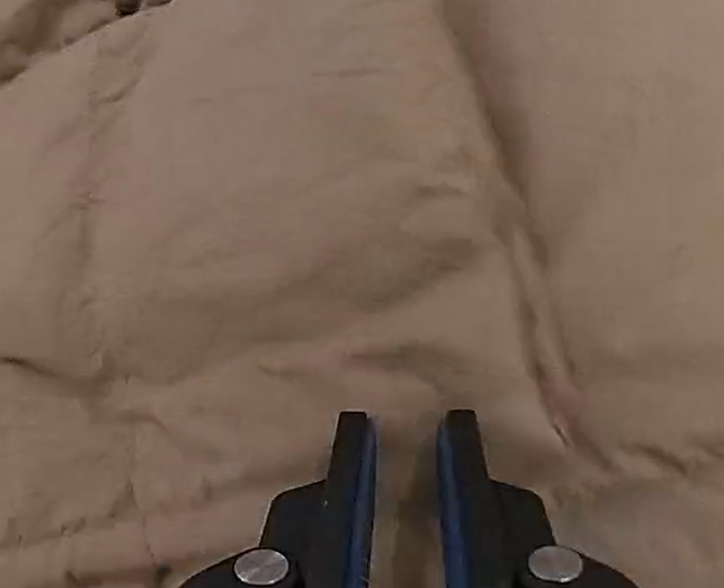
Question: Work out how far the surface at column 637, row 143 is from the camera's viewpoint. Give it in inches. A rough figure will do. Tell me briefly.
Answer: The camera is separated from the surface at column 637, row 143 by 5 in.

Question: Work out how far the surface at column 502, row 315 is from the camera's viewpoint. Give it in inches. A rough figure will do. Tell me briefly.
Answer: The camera is separated from the surface at column 502, row 315 by 5 in.

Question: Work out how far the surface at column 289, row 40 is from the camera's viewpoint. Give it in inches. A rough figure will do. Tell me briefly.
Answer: The camera is separated from the surface at column 289, row 40 by 6 in.

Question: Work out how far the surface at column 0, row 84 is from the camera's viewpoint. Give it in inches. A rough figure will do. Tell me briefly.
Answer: The camera is separated from the surface at column 0, row 84 by 8 in.

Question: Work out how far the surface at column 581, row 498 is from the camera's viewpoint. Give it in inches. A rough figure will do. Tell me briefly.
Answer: The camera is separated from the surface at column 581, row 498 by 5 in.

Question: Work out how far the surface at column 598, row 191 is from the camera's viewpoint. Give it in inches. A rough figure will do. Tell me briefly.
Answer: The camera is separated from the surface at column 598, row 191 by 5 in.

